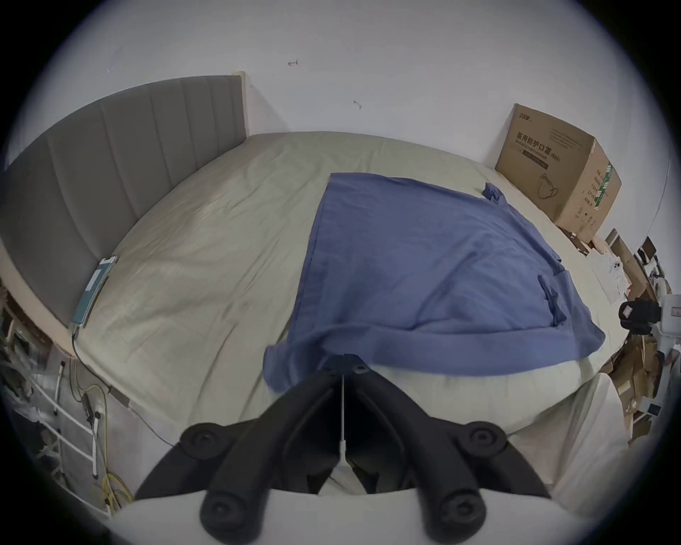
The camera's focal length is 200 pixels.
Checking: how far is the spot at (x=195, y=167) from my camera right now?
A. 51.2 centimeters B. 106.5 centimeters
A
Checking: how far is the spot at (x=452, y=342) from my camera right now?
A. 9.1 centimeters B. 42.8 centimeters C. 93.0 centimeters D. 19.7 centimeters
D
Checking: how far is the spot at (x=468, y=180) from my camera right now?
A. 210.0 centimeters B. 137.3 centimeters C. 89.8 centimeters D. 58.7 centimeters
D
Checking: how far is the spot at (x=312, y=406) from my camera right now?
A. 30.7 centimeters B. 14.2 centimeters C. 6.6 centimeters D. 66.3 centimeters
C
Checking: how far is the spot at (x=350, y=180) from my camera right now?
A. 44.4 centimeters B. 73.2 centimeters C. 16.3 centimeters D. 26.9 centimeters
A
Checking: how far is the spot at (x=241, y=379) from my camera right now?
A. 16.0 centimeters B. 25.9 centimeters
A
